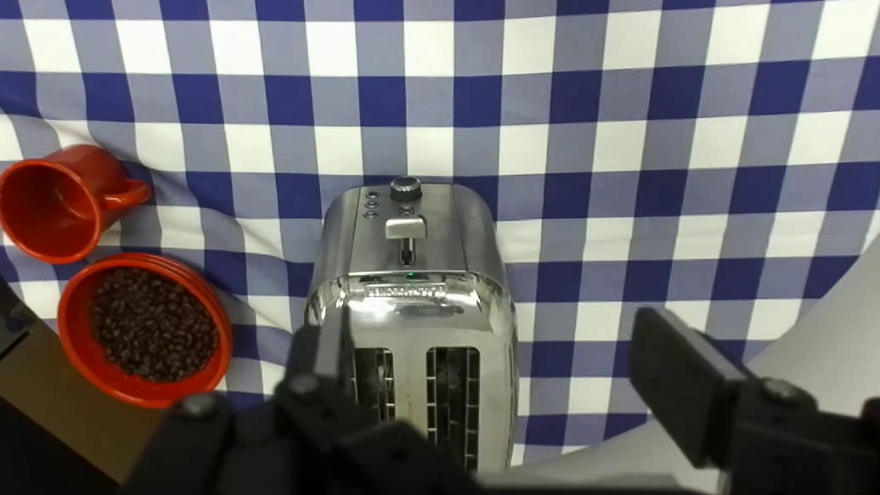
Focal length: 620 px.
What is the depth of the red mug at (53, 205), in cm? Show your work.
True size ≈ 10.9 cm
Endpoints: (14, 242), (109, 154)
Size in pixels = √((109 − 14)² + (242 − 154)²) = 129 px
Depth = focal length × true size / size in pixels = 620 × 10.9 / 129 = 52.4 cm
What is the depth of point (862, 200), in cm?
54.2
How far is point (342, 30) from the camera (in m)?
0.511
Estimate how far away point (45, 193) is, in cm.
56.0
